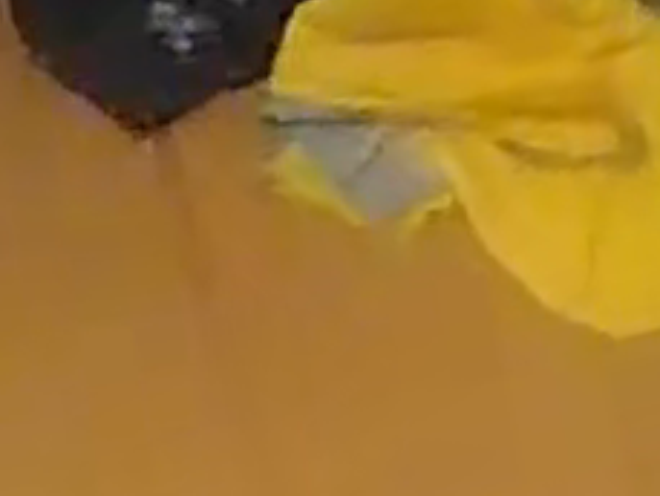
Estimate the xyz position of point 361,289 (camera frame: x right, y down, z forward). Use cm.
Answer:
(0.9, 1.2, 60.9)

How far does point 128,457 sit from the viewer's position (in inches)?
23.01

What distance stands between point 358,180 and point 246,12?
2.85 inches

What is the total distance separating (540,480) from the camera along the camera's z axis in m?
0.561

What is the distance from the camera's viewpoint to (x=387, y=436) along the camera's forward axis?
22.78 inches

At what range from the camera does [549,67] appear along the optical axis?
63.8 centimetres

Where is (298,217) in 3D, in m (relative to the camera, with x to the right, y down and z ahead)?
(-0.009, -0.009, 0.631)

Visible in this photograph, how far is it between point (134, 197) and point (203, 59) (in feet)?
0.171

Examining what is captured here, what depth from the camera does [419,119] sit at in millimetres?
641

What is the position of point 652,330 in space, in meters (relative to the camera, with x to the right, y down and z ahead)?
(0.091, 0.023, 0.579)

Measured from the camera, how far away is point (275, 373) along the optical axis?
59.8cm

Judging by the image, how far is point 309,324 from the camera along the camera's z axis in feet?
1.990

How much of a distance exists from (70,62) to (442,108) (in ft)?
0.421

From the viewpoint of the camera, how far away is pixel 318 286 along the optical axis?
614 millimetres

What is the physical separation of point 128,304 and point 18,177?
0.065 metres

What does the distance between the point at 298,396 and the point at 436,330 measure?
1.73 inches

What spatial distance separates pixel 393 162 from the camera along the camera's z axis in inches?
25.02
